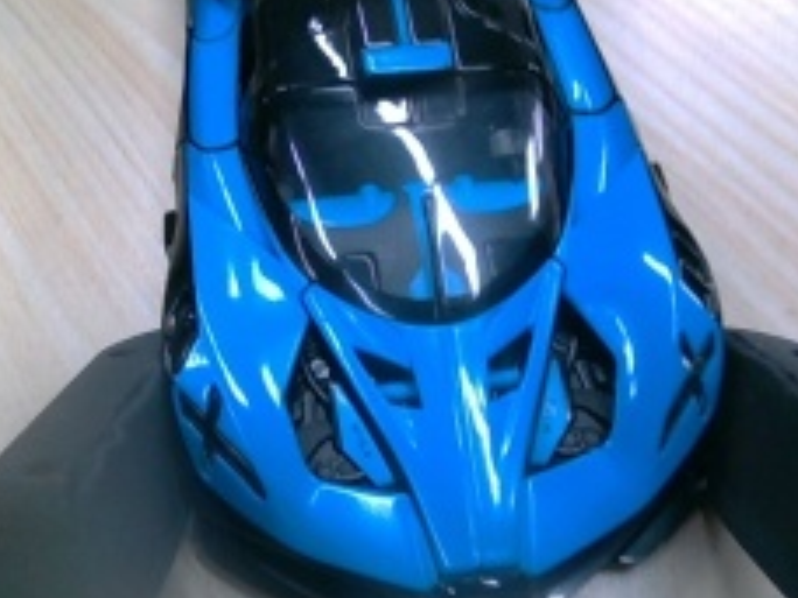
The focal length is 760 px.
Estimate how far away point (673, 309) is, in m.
0.083
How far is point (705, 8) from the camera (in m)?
0.153
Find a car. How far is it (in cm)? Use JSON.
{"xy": [442, 340], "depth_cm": 8.8}
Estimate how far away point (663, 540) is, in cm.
9.6
